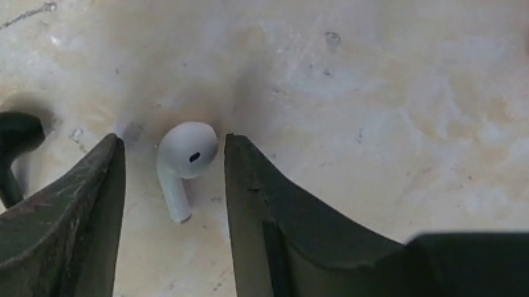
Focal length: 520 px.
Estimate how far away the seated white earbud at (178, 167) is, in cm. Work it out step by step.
Physical size ≈ 1.3 cm
Edge pixels: (156, 158), (198, 175)
Size in pixels = √((198 - 156)² + (175 - 158)²) = 45 px
Distance = focal length × physical size / size in pixels = 520 × 1.3 / 45 = 15.0 cm
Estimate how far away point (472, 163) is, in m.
0.157
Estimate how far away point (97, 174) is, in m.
0.110
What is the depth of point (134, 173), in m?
0.156
